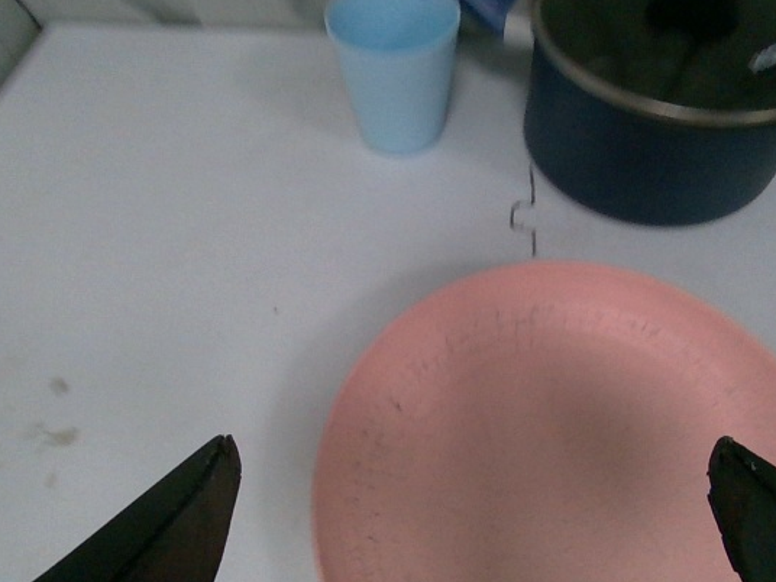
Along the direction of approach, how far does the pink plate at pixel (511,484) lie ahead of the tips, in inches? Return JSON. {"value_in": 4.6}
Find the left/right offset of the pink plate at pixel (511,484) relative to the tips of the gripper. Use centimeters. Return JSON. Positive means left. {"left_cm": -3.9}
